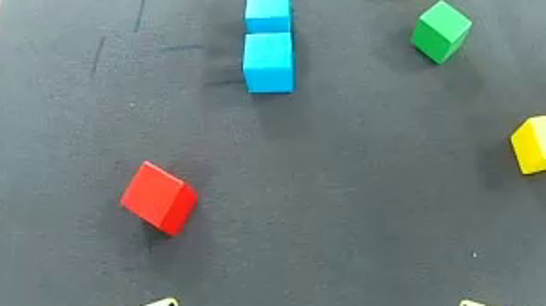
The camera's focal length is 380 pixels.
- Is the yellow cube at [543, 145] neither right of the centre nor in the exact middle of the photo?
- no
- If the picture were mirrored vertically, on which side of the blue cube at [269, 60] would the red cube at [164, 200] show up, right or left?
- left
- Suppose wrapping paper unrolled sideways across the frame reached the green cube at [441, 28] first and the blue cube at [269, 60] second. Which edge, right or left, did it start at?
- right
- Which way, right or left, would the green cube at [441, 28] travel in the picture if someone kicked it straight away from the yellow cube at [543, 145]?
- left
- If the photo were read like a map with north at the top, which of the red cube at [164, 200] or the blue cube at [269, 60] would be further south?
- the red cube
